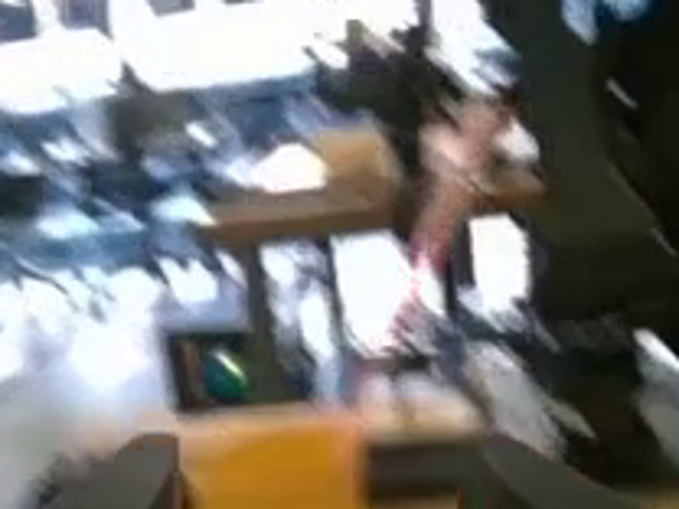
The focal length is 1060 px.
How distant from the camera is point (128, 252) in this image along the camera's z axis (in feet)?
14.895

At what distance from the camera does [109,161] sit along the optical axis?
4.454 metres

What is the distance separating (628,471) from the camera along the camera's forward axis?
25.92 inches

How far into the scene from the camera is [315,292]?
2.970m

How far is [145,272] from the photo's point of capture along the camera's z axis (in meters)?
4.550

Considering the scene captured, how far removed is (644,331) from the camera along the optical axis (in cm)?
68.5

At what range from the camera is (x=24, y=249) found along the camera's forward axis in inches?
179.76

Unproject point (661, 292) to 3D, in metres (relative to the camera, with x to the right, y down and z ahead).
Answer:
(0.191, 0.023, 0.656)

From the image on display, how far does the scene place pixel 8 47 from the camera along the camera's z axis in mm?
4552

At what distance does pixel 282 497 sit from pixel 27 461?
3024 millimetres

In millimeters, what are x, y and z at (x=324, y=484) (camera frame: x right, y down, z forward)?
(-7, 98, 446)

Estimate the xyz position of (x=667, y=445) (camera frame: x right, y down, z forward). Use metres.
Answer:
(0.199, 0.118, 0.665)

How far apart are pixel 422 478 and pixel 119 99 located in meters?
3.952

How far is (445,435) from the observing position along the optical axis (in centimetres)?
74.5
